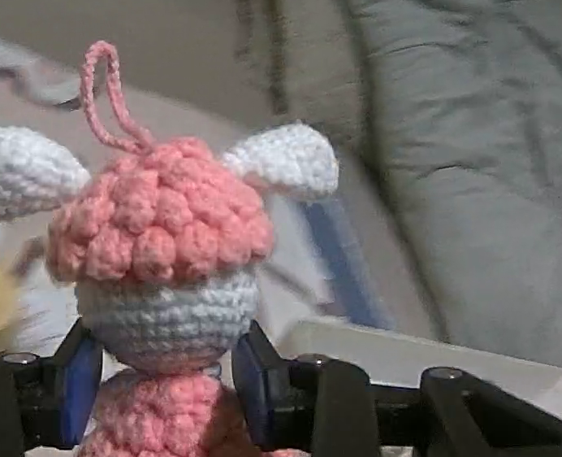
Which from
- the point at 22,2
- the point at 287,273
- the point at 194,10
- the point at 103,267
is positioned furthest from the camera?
the point at 194,10

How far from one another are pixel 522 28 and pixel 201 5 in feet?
1.816

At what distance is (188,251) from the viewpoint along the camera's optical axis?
11.7cm

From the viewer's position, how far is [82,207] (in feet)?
0.388

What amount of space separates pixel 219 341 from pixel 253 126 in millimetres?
650

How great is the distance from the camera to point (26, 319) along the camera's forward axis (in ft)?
1.082

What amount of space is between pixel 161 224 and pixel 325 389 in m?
0.046

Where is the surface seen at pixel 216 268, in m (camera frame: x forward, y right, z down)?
(0.122, -0.013, 0.008)

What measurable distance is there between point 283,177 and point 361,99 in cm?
71.9

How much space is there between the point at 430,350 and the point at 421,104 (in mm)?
389

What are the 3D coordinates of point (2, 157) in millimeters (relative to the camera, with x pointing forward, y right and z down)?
(114, -57, -14)

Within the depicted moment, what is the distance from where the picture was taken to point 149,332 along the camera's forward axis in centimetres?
11.9

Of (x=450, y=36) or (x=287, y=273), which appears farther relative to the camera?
(x=450, y=36)

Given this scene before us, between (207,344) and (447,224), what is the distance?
0.585 meters

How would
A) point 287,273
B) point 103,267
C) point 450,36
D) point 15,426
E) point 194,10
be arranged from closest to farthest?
point 15,426, point 103,267, point 287,273, point 450,36, point 194,10

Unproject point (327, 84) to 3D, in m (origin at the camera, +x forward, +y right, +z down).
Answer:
(0.825, 0.068, -0.198)

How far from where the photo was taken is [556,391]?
0.529 metres

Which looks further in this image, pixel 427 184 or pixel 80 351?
pixel 427 184

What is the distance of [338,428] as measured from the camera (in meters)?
0.086

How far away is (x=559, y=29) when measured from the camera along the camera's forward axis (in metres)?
0.931

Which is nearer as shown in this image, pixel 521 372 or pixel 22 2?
pixel 521 372

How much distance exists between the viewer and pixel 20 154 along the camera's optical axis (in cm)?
11.5

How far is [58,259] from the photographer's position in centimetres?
12.1
